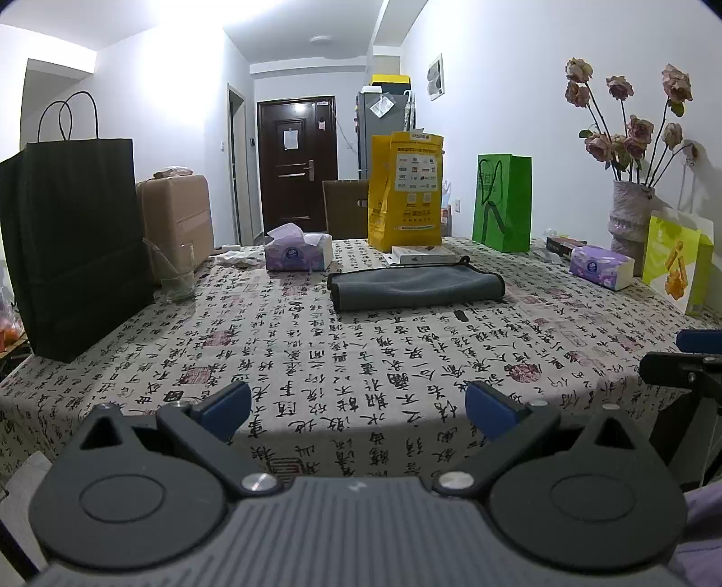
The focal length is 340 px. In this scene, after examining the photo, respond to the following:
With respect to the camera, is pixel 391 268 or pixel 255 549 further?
pixel 391 268

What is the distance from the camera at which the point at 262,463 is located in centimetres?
28.4

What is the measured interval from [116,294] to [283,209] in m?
4.612

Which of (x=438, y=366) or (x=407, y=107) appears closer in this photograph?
(x=438, y=366)

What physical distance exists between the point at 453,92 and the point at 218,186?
93.02 inches

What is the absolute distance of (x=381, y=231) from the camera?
0.852m

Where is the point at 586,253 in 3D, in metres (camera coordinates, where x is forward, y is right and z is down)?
(0.621, 0.506, -0.104)

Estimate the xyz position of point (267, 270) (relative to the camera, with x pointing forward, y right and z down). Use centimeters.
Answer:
(74.5, -20.7, -6.8)

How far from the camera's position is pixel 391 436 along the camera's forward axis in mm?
286

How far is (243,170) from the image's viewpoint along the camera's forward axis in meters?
4.038

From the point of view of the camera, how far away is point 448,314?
1.642 ft

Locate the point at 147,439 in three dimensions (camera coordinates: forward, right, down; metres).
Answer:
(0.077, -0.060, 0.039)

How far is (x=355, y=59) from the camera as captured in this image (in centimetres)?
393.4

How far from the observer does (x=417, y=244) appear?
867 mm

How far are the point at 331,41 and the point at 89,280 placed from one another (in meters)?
4.351

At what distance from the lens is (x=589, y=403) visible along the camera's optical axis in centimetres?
30.2

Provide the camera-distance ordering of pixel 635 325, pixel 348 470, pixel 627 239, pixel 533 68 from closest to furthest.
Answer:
pixel 348 470 → pixel 635 325 → pixel 627 239 → pixel 533 68

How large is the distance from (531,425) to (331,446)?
240 millimetres

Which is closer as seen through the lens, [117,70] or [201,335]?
[201,335]

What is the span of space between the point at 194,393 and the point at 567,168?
1346 mm

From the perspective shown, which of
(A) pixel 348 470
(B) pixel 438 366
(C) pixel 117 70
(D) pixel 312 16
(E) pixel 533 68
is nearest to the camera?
(A) pixel 348 470

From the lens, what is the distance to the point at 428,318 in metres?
0.489

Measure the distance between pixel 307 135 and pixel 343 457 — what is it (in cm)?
498.1
